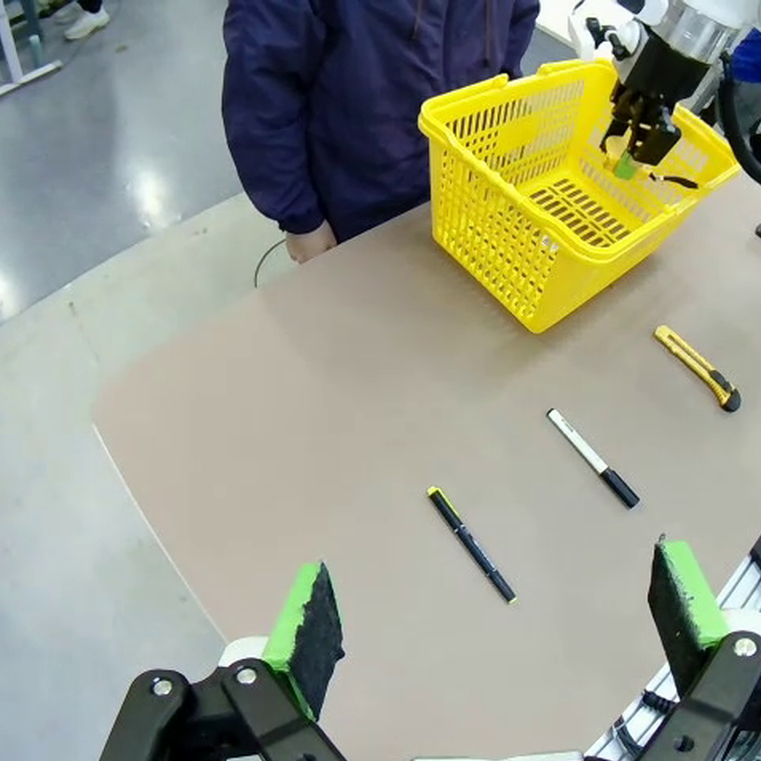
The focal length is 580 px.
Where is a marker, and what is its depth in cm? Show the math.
Location: (610, 477)
Edges: (549, 410), (635, 505)
Apparent span = √((635 - 549)² + (505 - 410)²) = 128 px
Real span ≈ 13.7 cm
Depth = focal length × real span / apparent span = 580 × 13.7 / 128 = 62.1 cm
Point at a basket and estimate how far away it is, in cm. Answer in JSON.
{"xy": [536, 219], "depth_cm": 50.0}
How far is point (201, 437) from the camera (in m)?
0.536
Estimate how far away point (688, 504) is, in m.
0.596
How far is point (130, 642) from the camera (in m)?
1.169
